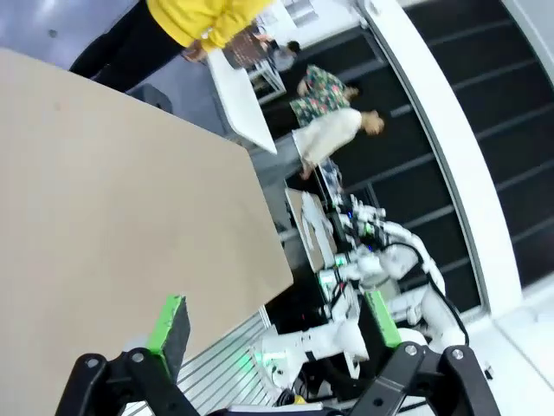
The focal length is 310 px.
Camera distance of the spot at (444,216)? about 4.18 m
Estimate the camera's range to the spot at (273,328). about 1.23 m
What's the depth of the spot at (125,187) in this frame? about 0.56 m
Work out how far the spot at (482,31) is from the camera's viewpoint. about 3.50 m
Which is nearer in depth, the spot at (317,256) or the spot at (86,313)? the spot at (86,313)
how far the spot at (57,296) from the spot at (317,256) about 1.98 m
